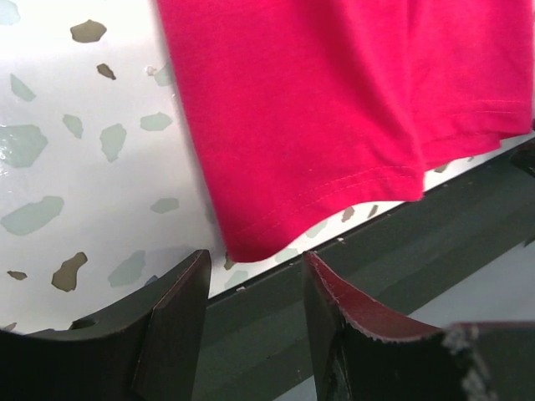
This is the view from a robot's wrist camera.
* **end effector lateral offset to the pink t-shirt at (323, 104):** 3.2 centimetres to the right.
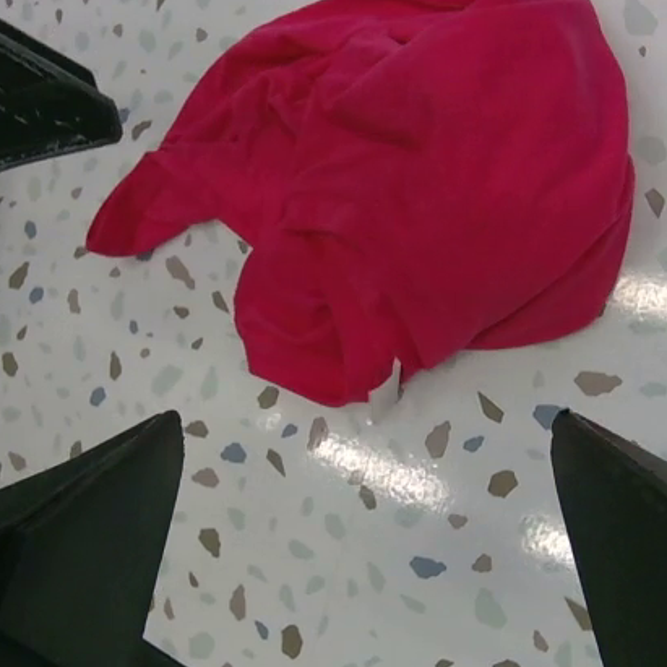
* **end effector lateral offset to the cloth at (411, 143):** 1.9 centimetres to the right.
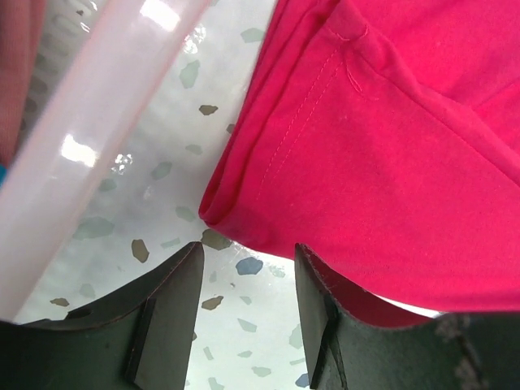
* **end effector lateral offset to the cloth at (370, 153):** 6.8 centimetres to the right.
